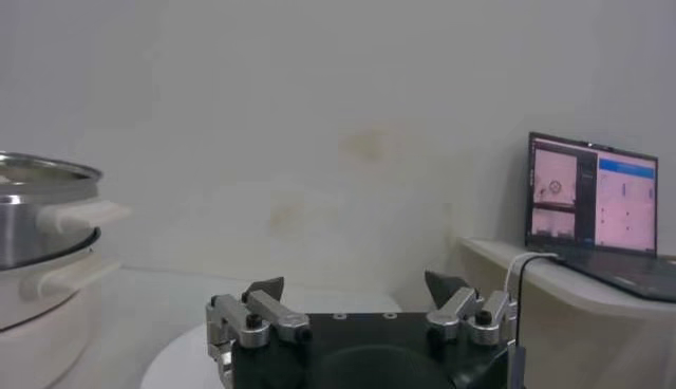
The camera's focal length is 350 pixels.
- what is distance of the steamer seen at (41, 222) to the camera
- 305mm
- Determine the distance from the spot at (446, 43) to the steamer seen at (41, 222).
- 736mm
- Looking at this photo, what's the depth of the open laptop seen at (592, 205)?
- 770mm
